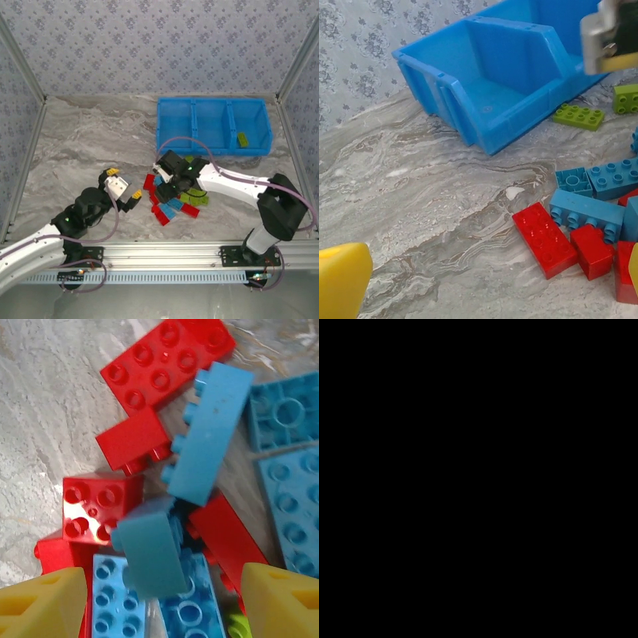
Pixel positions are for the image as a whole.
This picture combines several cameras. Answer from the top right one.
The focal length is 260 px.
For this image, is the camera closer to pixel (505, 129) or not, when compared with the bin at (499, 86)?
yep
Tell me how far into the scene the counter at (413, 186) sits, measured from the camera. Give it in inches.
13.9
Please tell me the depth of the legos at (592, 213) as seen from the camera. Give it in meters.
0.220
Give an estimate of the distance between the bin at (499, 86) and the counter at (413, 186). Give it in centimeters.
24.4
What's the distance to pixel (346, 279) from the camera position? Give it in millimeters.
83
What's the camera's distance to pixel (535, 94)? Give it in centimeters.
33.2
